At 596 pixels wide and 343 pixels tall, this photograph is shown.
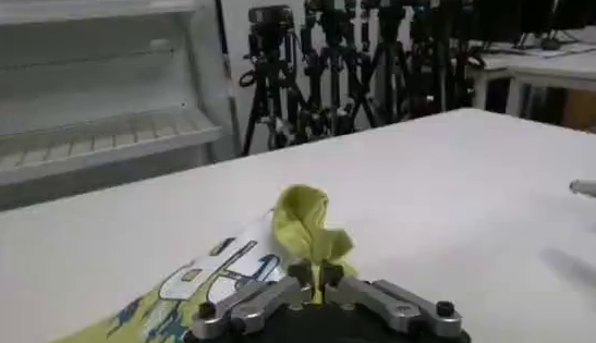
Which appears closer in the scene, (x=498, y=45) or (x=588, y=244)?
(x=588, y=244)

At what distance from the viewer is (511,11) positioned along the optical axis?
5.174ft

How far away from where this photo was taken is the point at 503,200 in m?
0.46

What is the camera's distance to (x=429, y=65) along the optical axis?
63.54 inches

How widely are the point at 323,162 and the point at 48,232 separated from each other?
0.41 m

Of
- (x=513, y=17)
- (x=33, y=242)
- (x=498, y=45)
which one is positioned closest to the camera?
(x=33, y=242)

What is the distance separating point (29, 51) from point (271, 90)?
2.508ft

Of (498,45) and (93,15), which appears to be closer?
(93,15)

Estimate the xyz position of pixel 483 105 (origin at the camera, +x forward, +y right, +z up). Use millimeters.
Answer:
(1622, 828, 296)

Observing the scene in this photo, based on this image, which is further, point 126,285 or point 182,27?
point 182,27

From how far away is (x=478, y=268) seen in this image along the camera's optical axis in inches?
13.61

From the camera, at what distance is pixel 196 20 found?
3.620ft

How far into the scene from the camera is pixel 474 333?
276 mm

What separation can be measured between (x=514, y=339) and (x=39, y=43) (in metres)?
1.40

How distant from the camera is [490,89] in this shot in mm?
1614

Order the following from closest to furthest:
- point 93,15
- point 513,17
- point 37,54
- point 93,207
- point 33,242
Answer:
point 33,242
point 93,207
point 93,15
point 37,54
point 513,17

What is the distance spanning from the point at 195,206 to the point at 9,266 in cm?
22.0

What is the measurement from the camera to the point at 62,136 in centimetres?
110.0

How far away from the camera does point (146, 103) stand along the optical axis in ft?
4.28

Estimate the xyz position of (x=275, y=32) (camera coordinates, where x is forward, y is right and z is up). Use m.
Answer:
(1.166, -0.074, 0.446)

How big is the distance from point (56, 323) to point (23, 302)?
0.06 meters

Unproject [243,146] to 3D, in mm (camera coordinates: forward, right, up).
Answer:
(1603, -243, 110)

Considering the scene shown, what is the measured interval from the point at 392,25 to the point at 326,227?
1247 millimetres
